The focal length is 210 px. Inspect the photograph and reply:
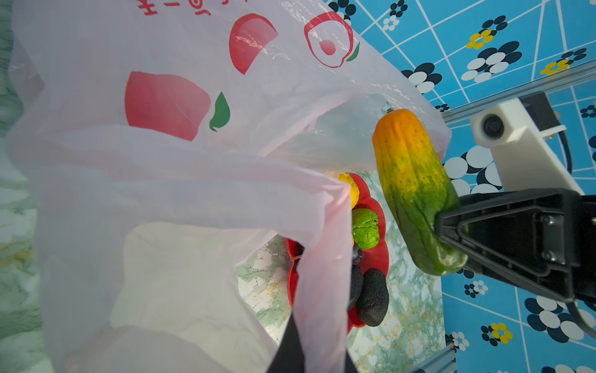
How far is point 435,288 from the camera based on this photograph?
67.2 centimetres

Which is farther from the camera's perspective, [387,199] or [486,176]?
[486,176]

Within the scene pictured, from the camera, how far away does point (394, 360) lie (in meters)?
0.486

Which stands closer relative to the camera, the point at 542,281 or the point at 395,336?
the point at 542,281

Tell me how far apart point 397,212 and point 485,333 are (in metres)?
0.780

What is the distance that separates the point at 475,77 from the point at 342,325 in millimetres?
829

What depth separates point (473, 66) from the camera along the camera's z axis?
603 millimetres

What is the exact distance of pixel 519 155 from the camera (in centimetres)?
17.9

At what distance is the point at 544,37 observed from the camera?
1.654ft

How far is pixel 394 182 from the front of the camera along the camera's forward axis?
0.533 ft

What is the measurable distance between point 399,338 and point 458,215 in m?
0.517

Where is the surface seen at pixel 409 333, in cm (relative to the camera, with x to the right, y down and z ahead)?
(26.4, 38.4, 54.2)

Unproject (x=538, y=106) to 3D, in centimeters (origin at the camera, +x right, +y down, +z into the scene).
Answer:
(19.0, -5.3, 17.1)

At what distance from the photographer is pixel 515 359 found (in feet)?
1.877

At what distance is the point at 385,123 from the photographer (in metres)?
0.173

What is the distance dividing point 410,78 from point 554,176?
592mm

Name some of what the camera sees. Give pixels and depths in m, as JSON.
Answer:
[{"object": "long orange-and-green fruit", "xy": [413, 187], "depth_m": 0.155}]

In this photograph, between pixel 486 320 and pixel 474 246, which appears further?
pixel 486 320
